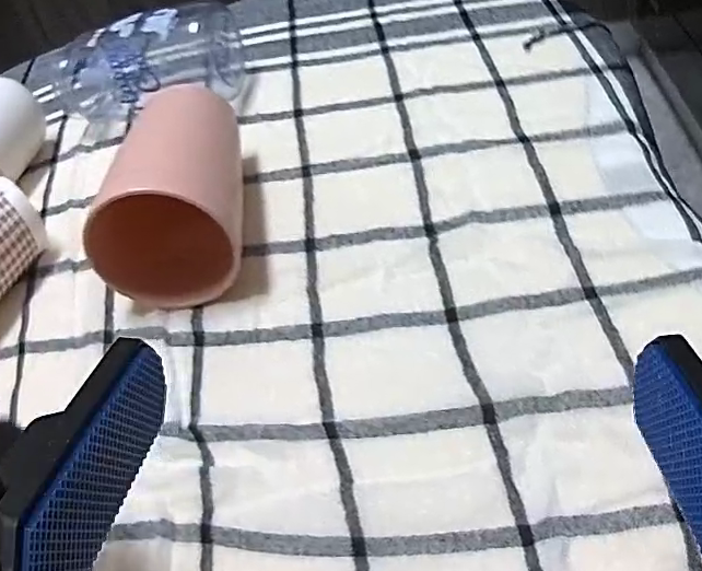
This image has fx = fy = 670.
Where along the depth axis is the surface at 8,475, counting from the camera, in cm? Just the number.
8.2

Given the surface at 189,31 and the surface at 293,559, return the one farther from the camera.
surface at 189,31

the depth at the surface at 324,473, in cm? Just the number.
25.8

